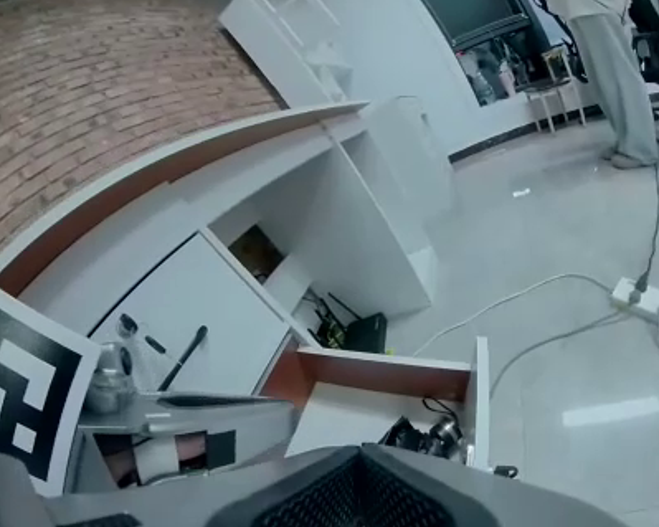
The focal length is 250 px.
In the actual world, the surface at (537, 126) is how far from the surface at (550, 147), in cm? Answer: roughly 66.6 centimeters
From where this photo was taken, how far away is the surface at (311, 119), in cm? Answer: roughly 59.1 centimeters
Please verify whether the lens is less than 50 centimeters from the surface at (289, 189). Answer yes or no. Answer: no
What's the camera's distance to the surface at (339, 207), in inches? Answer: roughly 31.3 inches
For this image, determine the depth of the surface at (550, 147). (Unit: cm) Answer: roughly 139.6 centimeters
